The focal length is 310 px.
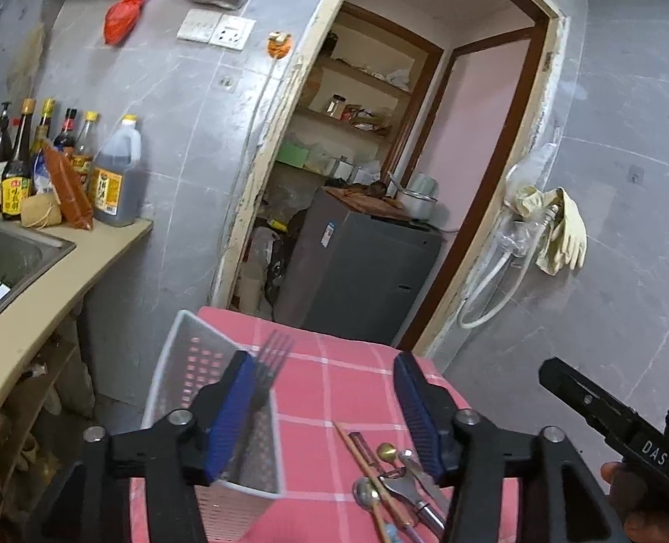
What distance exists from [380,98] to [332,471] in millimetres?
2179

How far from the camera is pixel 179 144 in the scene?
61.1 cm

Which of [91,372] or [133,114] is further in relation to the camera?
[91,372]

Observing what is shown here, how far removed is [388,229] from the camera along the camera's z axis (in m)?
1.22

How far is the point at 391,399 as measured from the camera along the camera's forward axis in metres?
0.43

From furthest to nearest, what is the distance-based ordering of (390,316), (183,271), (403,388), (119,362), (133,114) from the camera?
1. (390,316)
2. (119,362)
3. (183,271)
4. (133,114)
5. (403,388)

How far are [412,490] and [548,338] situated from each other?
2.198 feet

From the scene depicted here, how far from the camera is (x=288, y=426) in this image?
0.33 meters

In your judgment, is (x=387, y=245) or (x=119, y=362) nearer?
(x=119, y=362)

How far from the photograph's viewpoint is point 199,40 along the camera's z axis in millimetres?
505

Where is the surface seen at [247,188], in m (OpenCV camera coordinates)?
(-0.209, -0.202, 0.709)

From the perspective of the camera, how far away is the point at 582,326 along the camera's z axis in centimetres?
60.8

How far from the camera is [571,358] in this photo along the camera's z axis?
0.61 meters

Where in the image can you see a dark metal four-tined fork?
(264, 371)

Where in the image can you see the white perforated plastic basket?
(194, 381)

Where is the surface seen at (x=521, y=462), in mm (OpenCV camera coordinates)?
(52, 52, 61)

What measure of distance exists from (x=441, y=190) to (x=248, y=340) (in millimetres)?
1349

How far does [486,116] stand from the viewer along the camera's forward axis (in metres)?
1.21

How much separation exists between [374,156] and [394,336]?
4.194ft
